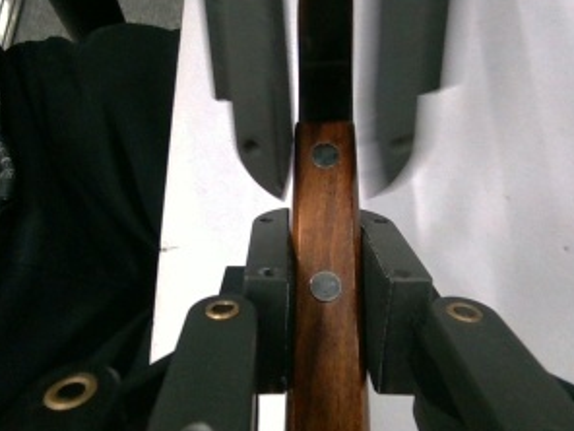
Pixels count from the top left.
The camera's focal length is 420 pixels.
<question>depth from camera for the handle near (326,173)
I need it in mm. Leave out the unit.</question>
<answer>84</answer>
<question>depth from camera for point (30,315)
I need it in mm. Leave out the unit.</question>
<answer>222</answer>
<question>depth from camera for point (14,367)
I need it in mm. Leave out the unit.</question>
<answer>214</answer>
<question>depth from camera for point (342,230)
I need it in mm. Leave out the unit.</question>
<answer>80</answer>
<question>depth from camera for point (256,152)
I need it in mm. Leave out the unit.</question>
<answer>86</answer>
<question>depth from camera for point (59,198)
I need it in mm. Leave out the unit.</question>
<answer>241</answer>
